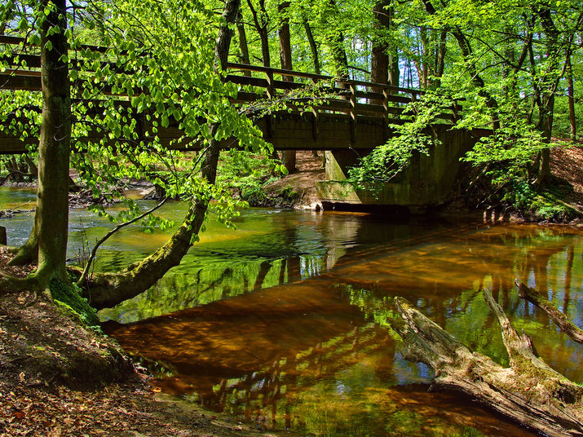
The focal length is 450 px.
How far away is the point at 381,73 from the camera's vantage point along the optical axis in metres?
20.8

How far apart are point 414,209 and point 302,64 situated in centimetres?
1326

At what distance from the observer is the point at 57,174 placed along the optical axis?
4.99 meters

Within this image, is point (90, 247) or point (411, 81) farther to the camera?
point (411, 81)

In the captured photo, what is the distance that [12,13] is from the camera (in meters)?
4.11

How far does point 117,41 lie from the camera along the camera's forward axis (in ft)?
12.7

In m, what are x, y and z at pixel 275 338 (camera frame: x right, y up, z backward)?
(-0.23, -1.61, -6.16)

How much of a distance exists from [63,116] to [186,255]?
6.45 metres

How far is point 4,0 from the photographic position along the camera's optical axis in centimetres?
487

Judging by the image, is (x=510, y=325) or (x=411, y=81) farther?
(x=411, y=81)

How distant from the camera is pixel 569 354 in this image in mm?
5879

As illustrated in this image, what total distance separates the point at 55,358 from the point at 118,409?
2.59 ft

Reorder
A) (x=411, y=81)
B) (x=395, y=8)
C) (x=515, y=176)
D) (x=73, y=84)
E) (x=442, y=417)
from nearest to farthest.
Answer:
1. (x=442, y=417)
2. (x=73, y=84)
3. (x=515, y=176)
4. (x=395, y=8)
5. (x=411, y=81)

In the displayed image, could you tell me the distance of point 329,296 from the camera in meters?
8.12

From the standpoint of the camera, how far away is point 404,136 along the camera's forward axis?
15890 mm

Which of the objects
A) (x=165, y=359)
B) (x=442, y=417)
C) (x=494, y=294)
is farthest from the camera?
(x=494, y=294)

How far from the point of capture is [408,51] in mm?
20501

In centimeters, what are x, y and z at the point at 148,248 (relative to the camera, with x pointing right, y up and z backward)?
(-367, -76, -1146)

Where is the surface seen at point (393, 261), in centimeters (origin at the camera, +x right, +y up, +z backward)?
(237, -99, -1087)

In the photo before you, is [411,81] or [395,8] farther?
[411,81]

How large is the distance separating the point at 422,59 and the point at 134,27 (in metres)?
19.8

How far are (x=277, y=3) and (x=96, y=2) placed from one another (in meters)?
15.3

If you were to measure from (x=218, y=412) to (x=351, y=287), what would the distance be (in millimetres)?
4871
